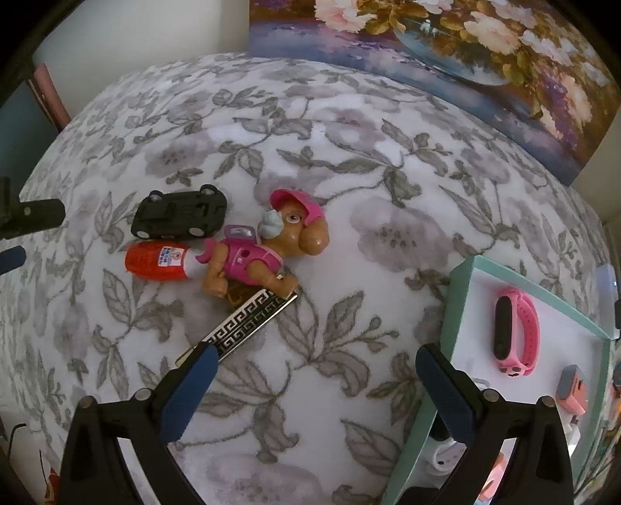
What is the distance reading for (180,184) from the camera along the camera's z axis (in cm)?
17.1

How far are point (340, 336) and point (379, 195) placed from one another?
0.11m

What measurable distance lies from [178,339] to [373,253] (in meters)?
0.14

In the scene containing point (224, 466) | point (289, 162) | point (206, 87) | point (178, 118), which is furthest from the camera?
point (206, 87)

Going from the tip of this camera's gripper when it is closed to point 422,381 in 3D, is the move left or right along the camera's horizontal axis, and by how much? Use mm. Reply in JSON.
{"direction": "right", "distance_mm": 48}

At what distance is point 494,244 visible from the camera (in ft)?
0.53

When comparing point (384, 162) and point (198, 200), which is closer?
point (198, 200)

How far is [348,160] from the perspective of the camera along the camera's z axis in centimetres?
17.9

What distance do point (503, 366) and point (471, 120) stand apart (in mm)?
309

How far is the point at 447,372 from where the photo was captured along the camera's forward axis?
0.08 meters

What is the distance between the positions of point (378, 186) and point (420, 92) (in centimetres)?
22.1

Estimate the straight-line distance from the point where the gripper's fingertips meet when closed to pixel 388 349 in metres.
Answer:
0.04

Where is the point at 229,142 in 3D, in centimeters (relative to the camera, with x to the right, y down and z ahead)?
(-7.9, -12.0, 18.5)

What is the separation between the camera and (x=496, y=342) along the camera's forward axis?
0.419 feet

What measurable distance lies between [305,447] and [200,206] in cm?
16.4

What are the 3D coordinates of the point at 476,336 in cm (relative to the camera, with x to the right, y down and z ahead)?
(11.3, 4.4, 13.5)

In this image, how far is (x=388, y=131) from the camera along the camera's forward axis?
19.7cm

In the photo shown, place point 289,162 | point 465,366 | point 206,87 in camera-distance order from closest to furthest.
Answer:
1. point 465,366
2. point 289,162
3. point 206,87

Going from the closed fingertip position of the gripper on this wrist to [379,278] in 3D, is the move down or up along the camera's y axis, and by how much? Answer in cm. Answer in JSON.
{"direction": "up", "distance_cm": 3.3}

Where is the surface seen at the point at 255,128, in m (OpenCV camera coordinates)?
(-0.056, -0.137, 0.192)

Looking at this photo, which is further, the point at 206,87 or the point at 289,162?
the point at 206,87

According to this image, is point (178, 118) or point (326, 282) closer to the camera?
point (326, 282)

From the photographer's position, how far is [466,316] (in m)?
0.14

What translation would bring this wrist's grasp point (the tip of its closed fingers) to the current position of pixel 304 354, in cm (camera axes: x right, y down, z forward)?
(-0.7, 1.0, 0.4)

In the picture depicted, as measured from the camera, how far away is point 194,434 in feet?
0.37

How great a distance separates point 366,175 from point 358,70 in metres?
0.23

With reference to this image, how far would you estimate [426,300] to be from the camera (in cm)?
14.5
